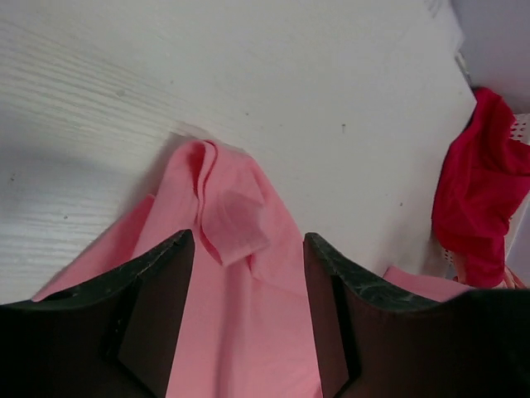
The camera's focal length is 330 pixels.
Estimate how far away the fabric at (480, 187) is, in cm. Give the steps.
Actual span ≈ 13.8 cm
Edge pixels: (441, 177), (522, 198)
Span in the image = √((522 - 441)² + (198 - 177)²) = 84 px
Depth = focal length · actual span / span in the image = 330 · 13.8 / 84 = 54.2 cm
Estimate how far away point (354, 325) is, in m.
0.07
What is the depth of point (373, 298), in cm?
7.3
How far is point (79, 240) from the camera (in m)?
0.19
